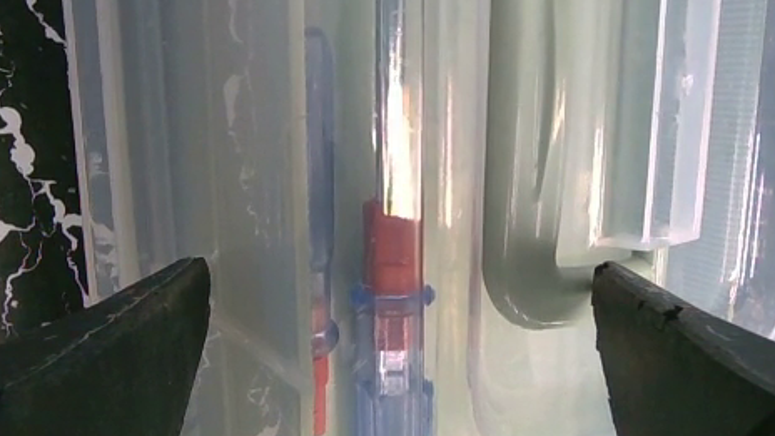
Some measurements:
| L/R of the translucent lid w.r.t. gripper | right |
